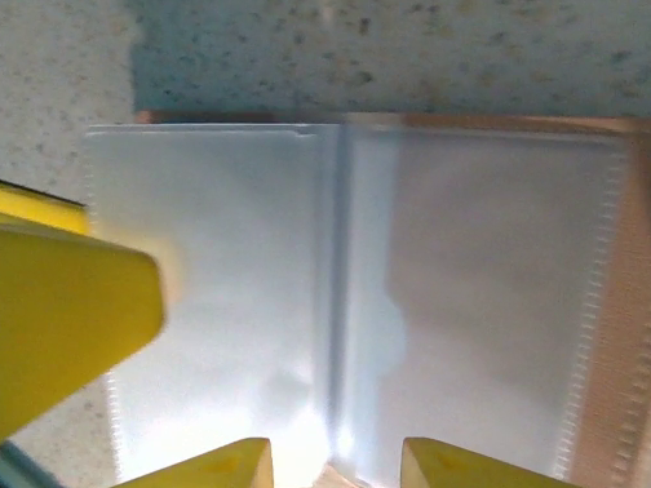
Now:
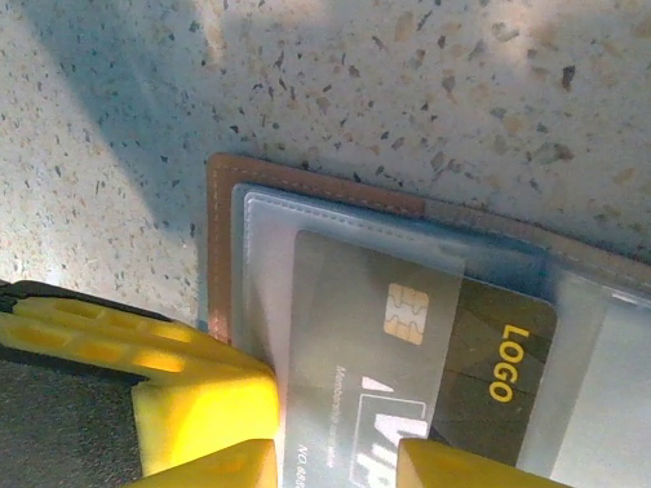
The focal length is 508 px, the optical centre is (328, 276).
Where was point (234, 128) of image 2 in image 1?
[167, 92]
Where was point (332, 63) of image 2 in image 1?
[229, 35]
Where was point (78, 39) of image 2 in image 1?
[58, 38]
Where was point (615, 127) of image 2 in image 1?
[393, 55]
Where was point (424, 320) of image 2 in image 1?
moved
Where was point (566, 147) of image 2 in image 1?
[369, 73]
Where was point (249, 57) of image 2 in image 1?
[176, 37]
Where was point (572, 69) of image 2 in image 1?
[367, 20]
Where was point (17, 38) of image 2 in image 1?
[12, 42]
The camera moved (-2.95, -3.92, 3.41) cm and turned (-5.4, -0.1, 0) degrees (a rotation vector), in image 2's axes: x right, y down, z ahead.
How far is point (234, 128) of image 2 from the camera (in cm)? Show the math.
In image 1: (167, 92)
Lens distortion: small
Corrected for the turn = (167, 92) rotated by (5.4, 0.1, 0) degrees = (162, 36)
Parallax in y = 36 - 128 = -92 px
Pixels from centre = 36 - 276 = -240 px
Depth = (focal length * move down - pixels from centre * move ahead) / parallax = (508 * (-3.92) - (-240) * 3.41) / (-92) = (-1991.36 - (-818.4)) / (-92) = -1172.96 / (-92) = 12.7 cm
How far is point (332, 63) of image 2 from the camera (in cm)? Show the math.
In image 1: (229, 35)
Lens distortion: small
Corrected for the turn = (229, 35) rotated by (5.4, 0.1, 0) degrees = (225, -26)
Parallax in x = 225 - 332 = -107 px
Pixels from centre = 225 - 328 = -103 px
Depth = (focal length * move right - pixels from centre * move ahead) / parallax = (508 * (-2.95) - (-103) * 3.41) / (-107) = (-1498.6 - (-351.23)) / (-107) = -1147.37 / (-107) = 10.7 cm
